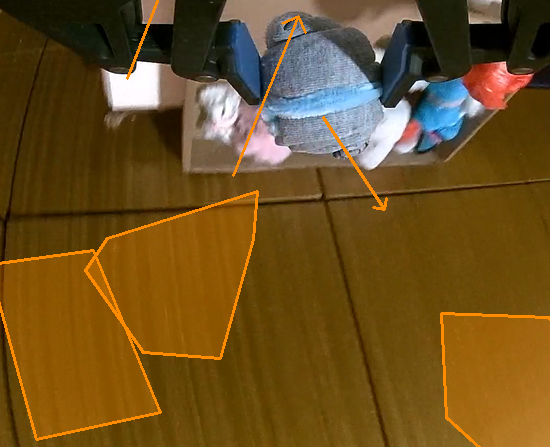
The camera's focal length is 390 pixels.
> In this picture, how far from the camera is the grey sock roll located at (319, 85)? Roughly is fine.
12 cm from the camera.
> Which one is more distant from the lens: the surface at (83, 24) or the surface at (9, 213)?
Probably the surface at (9, 213).
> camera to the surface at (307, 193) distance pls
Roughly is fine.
Somewhere near 39 cm.
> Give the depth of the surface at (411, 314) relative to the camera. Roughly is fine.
36 cm, roughly.
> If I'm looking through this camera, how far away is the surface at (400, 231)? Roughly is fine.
About 40 cm.
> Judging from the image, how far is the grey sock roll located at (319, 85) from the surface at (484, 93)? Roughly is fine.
About 13 cm, straight-line.
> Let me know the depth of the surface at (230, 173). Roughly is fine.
It's roughly 38 cm from the lens.
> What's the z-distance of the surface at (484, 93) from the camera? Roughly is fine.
It's about 19 cm away.
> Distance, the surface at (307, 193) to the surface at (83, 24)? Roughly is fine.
I get 33 cm.
